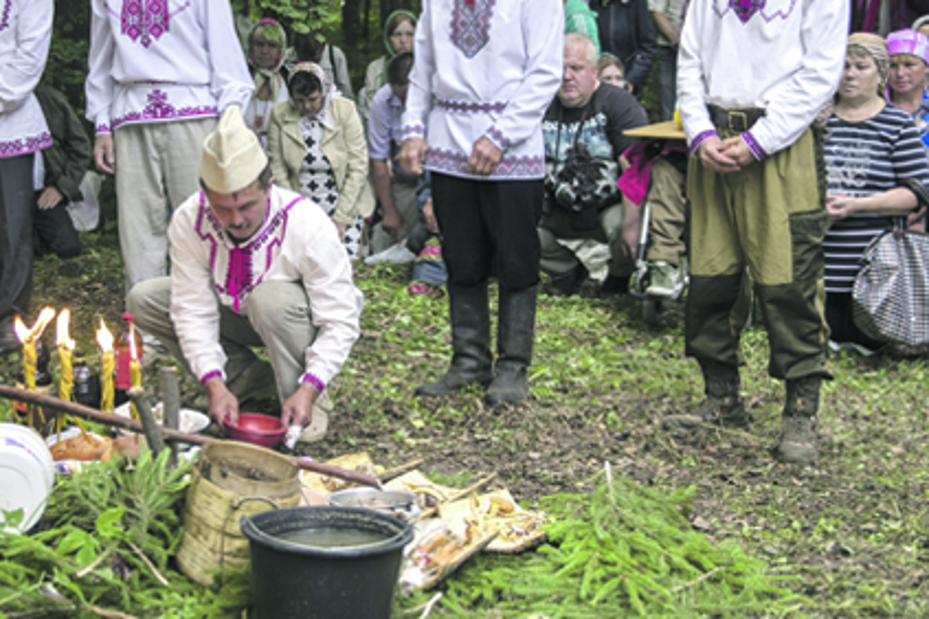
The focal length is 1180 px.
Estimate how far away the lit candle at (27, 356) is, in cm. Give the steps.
Edges: (19, 314), (32, 390)
Physical span ~ 25.2 cm
Span in pixels = sqrt((32 - 19)**2 + (390 - 314)**2) = 77 px
Depth = focal length * physical span / span in pixels = 1180 * 25.2 / 77 = 386.2 cm
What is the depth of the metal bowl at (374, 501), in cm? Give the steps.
Edges: (330, 494), (420, 512)
Physical span ~ 27.0 cm
Span in pixels = sqrt((420 - 330)**2 + (512 - 494)**2) = 92 px
Depth = focal length * physical span / span in pixels = 1180 * 27.0 / 92 = 346.3 cm
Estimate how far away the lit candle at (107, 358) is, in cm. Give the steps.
Edges: (103, 317), (109, 412)
Physical span ~ 34.1 cm
Span in pixels = sqrt((109 - 103)**2 + (412 - 317)**2) = 95 px
Depth = focal length * physical span / span in pixels = 1180 * 34.1 / 95 = 423.6 cm
